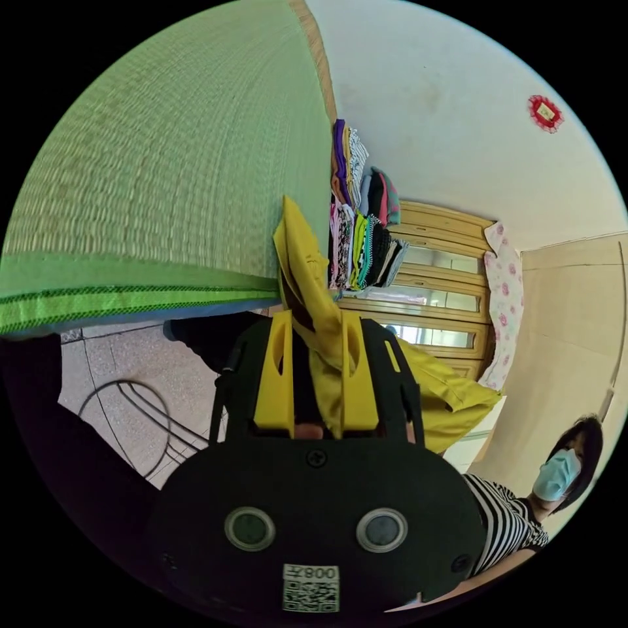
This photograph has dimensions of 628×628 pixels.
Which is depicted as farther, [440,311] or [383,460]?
[440,311]

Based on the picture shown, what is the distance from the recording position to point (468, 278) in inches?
50.70

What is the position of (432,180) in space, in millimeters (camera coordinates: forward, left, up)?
(931, -813, 971)

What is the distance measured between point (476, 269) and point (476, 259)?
0.10 meters

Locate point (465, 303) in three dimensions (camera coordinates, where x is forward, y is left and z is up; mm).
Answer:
(1333, -1329, 124)

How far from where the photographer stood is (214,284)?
13.2 cm

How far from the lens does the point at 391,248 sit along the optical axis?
1.11 metres

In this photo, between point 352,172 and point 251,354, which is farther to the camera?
point 352,172

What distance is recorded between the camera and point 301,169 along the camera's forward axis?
0.908ft

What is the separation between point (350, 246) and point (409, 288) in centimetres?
100.0

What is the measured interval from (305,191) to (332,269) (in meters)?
0.41

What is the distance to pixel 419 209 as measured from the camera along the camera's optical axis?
1.25 m

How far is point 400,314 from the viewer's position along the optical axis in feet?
4.83

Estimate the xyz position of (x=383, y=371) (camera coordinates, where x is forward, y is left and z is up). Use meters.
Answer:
(0.079, -0.030, -0.025)

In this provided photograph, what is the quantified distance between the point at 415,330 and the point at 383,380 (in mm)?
1620

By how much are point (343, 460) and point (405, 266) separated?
5.388ft

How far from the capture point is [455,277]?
1.32 m

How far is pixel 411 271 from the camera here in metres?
1.42

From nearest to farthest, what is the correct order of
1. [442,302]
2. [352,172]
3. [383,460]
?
1. [383,460]
2. [352,172]
3. [442,302]

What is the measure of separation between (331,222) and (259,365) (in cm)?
71.6

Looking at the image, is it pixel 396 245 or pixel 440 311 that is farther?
pixel 440 311

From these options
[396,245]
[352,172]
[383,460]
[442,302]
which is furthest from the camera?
[442,302]

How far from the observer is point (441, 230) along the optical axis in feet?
4.07
